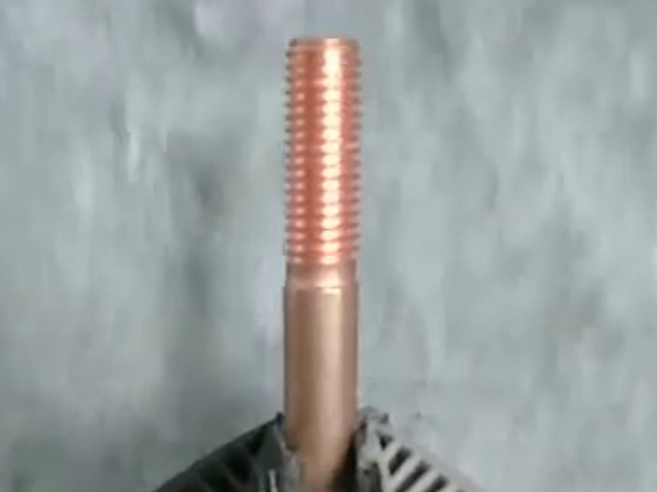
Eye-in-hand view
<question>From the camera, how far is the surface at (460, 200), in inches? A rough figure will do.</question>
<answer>Approximately 6 inches.</answer>
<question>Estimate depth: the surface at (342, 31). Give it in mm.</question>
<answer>It's roughly 151 millimetres from the lens.</answer>
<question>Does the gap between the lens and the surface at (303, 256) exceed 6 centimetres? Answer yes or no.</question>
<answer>yes</answer>
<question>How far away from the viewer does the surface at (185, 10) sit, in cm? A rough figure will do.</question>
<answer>Roughly 15 centimetres.</answer>
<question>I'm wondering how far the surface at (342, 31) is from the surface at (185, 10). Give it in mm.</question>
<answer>I get 27 millimetres.</answer>
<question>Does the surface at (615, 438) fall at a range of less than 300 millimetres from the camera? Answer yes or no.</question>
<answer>yes</answer>
